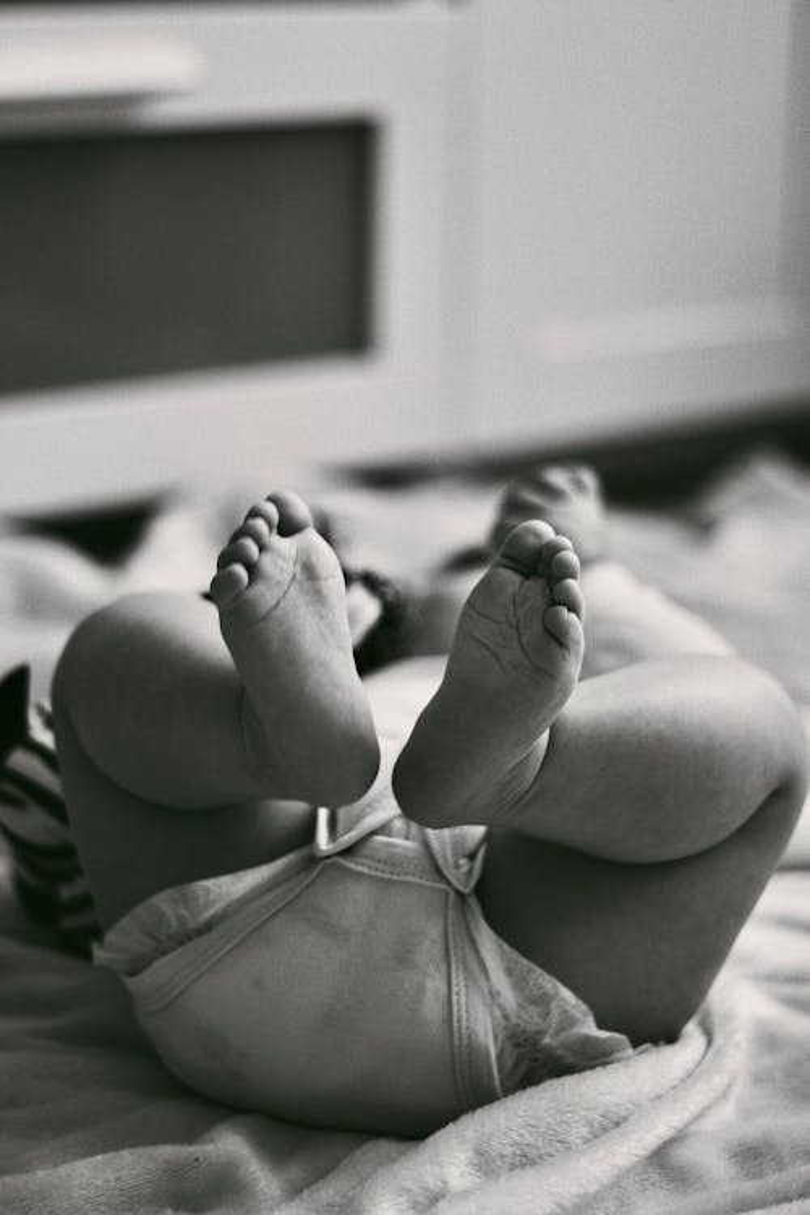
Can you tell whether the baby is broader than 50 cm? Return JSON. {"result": false}
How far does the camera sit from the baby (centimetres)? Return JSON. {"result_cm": 89.0}
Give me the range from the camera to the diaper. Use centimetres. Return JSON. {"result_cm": 94.3}
